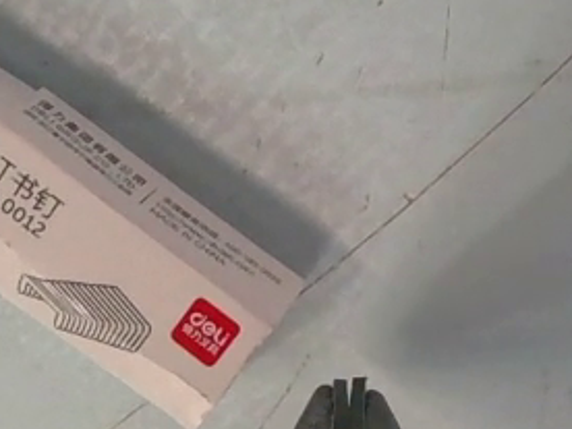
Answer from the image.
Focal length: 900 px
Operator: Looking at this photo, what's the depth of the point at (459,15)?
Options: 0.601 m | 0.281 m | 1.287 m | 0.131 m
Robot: 0.131 m
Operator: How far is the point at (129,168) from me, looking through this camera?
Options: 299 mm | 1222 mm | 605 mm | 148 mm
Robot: 148 mm
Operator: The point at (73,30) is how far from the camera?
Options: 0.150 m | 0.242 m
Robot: 0.150 m
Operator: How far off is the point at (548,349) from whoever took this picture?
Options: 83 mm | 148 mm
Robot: 148 mm
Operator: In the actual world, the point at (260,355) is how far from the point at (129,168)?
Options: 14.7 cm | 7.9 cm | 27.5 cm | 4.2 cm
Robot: 4.2 cm
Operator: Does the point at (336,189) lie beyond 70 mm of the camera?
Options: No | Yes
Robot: Yes
